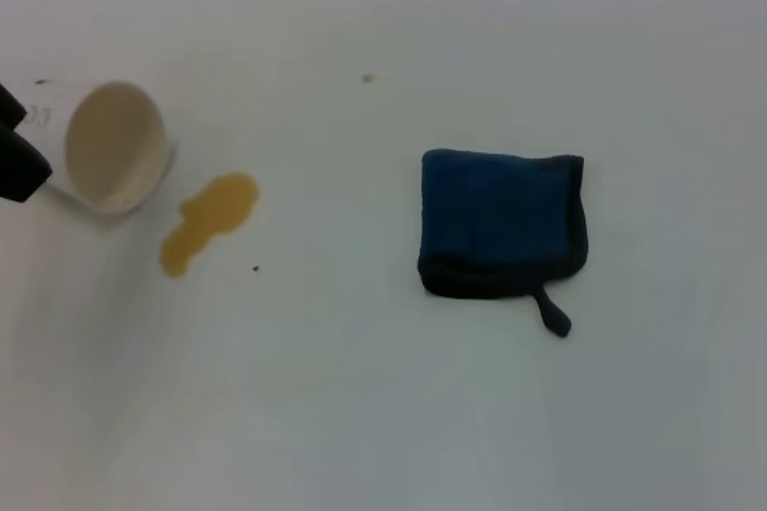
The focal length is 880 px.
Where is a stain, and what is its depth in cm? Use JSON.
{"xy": [222, 206], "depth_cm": 62.6}
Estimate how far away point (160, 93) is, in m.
0.691
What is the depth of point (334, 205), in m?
0.621
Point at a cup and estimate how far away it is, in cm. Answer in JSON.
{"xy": [100, 134], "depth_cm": 59.1}
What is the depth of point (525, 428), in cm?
52.2
